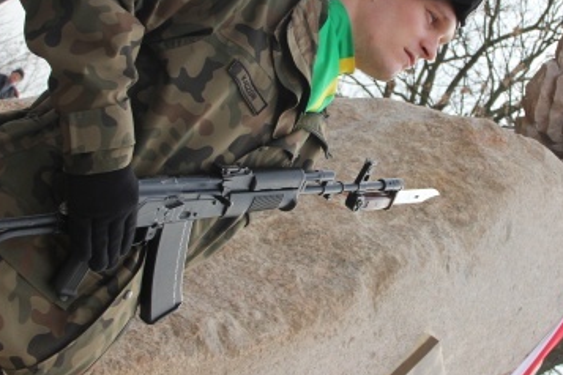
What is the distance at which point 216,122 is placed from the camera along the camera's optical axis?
63.4 inches

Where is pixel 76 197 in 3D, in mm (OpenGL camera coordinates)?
(-364, -17, -1412)

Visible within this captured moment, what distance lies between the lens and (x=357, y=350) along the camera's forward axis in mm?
2882

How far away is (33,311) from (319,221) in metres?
1.87

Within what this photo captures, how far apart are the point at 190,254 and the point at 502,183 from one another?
83.9 inches

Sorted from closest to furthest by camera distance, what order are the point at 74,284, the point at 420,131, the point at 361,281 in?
the point at 74,284 < the point at 361,281 < the point at 420,131

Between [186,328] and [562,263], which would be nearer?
[186,328]

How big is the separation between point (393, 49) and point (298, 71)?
278 mm

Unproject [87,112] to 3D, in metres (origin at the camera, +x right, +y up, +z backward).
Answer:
(-0.34, 0.13, -1.37)

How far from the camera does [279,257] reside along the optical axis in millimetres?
3065

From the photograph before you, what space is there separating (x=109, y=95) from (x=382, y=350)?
1.92 m

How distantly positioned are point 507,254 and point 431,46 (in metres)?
1.96

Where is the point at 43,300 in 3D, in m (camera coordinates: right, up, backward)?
(-0.46, -0.22, -1.56)

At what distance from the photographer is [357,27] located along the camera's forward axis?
178 cm

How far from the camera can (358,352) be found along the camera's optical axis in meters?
2.89

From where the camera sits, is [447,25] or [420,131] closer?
[447,25]

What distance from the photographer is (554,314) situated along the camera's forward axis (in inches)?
154

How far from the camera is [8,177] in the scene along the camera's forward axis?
1535mm

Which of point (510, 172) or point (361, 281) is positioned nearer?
point (361, 281)

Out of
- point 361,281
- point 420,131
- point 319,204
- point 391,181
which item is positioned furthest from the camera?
point 420,131

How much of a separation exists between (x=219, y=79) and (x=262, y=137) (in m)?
0.21

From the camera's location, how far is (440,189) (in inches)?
140

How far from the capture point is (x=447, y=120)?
4075 mm
